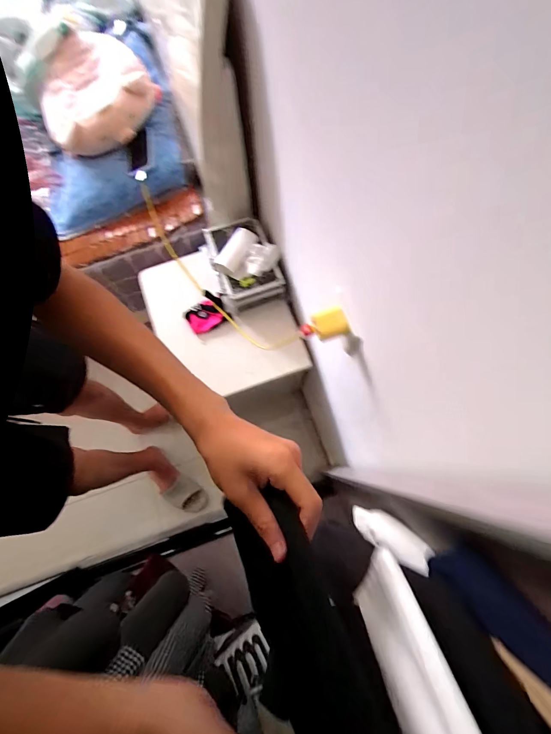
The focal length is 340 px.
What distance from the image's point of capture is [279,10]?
57.1 centimetres

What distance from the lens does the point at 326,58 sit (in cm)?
58.4

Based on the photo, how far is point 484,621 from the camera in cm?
27.4

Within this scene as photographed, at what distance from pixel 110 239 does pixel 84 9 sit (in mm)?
637

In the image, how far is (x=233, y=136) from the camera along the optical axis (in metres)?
0.77

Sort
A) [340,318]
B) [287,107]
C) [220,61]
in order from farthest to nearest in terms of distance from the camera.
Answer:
[287,107] > [220,61] > [340,318]

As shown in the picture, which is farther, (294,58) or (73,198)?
(73,198)

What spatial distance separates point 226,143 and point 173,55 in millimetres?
358

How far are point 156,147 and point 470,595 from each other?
1144 mm

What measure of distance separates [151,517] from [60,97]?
4.059 feet

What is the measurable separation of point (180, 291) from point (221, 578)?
895mm

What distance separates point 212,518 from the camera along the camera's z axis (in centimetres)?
112.6

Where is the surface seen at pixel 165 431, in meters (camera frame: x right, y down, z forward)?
(-0.425, 0.249, 1.300)

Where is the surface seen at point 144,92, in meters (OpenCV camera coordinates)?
(-0.350, -0.732, 0.897)

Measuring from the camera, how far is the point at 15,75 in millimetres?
924

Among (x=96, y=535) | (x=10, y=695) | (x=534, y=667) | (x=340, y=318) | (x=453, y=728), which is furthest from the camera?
(x=96, y=535)

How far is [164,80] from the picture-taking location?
39.49 inches

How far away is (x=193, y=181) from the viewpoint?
0.94m

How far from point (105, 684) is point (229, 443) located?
23.3cm

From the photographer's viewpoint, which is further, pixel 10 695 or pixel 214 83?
pixel 214 83

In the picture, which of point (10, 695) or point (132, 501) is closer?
point (10, 695)

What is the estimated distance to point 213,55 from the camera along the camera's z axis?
617 mm

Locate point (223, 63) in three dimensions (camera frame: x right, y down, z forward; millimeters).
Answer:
(-94, -552, 612)
